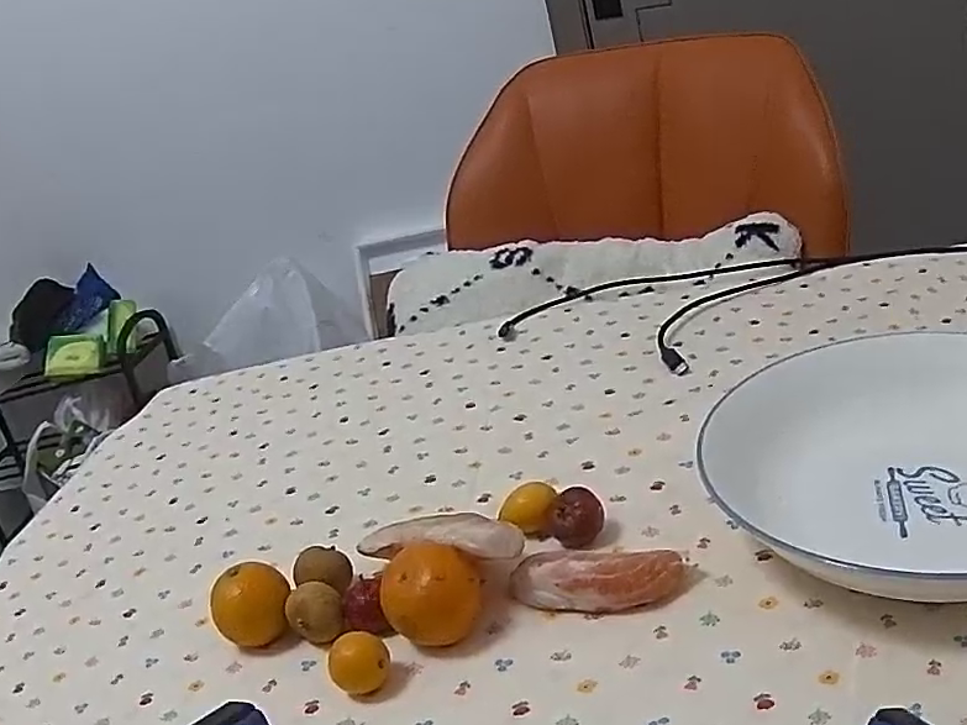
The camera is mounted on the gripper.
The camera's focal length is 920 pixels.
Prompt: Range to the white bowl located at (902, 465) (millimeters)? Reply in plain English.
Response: The distance between the lens and the white bowl located at (902, 465) is 419 millimeters.

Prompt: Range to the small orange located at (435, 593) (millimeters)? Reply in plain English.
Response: The distance between the lens and the small orange located at (435, 593) is 366 millimeters.

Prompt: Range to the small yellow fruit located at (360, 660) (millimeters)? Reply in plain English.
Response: The distance between the lens and the small yellow fruit located at (360, 660) is 356 millimeters.

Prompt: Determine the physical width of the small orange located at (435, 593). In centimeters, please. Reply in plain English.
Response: The breadth of the small orange located at (435, 593) is about 4.2 centimeters.

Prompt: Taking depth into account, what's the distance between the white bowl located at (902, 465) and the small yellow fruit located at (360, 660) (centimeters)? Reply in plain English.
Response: Going straight from the white bowl located at (902, 465) to the small yellow fruit located at (360, 660) covers 26.2 centimeters.

